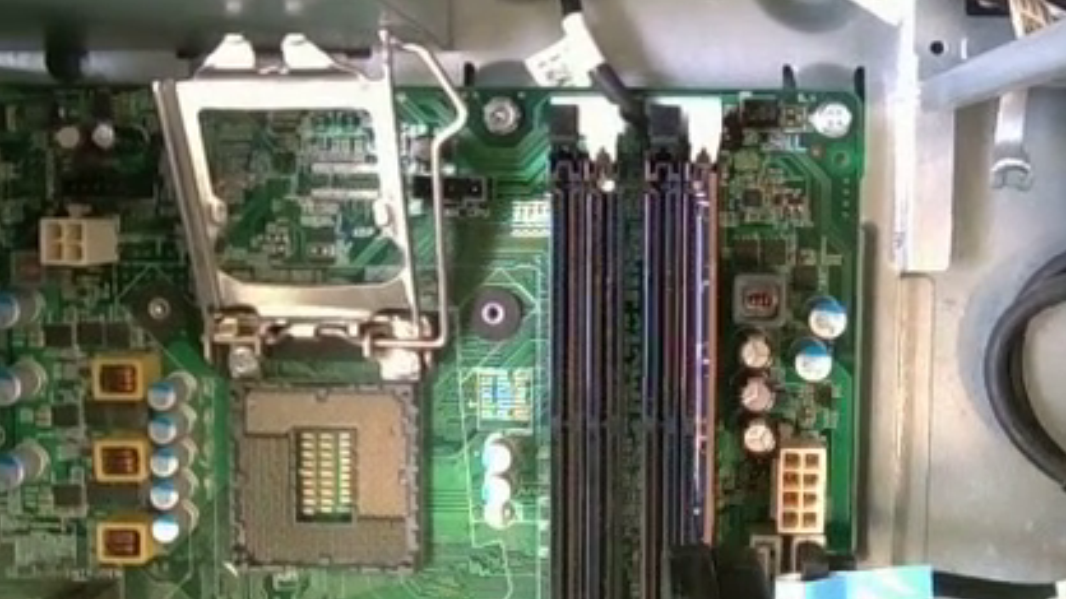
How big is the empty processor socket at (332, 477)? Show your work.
Real size ≈ 4.0 cm
Opposite edges: (238, 477), (416, 477)
Size in the image = 416 - 238 = 178 px
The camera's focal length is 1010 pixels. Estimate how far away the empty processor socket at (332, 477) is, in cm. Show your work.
Distance from the camera = focal length × real size / size in the image = 1010 × 4.0 / 178 = 22.7 cm
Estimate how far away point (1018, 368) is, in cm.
23.3
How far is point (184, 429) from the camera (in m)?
0.222
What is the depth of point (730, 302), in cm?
21.7
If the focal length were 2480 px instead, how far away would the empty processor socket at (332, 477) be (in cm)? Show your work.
Distance from the camera = focal length × real size / size in the image = 2480 × 4.0 / 178 = 55.7 cm
